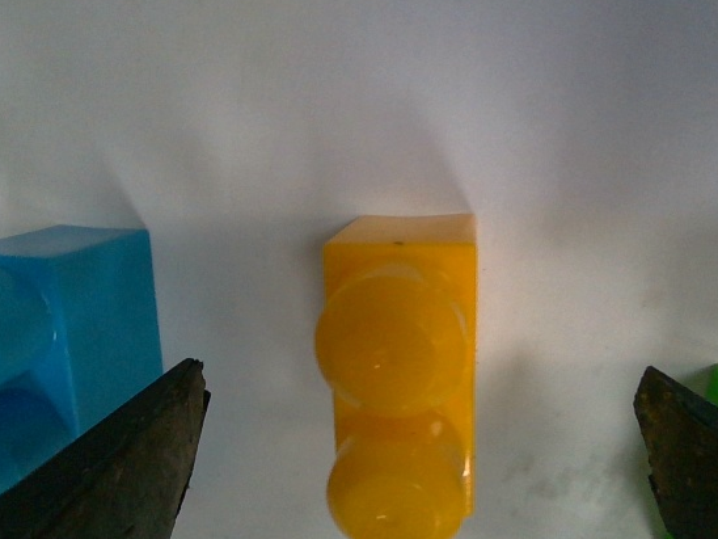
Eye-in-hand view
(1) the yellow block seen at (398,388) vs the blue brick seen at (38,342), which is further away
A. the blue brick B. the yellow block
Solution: A.
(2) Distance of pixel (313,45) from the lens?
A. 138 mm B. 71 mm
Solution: A.
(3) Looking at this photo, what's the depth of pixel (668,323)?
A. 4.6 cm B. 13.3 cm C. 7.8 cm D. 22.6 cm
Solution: B.
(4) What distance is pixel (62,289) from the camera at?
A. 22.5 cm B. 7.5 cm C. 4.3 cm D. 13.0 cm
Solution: D.
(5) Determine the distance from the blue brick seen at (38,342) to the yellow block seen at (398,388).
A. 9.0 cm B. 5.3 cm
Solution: A.
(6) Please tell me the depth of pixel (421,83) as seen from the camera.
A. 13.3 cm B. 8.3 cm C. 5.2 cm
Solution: A.
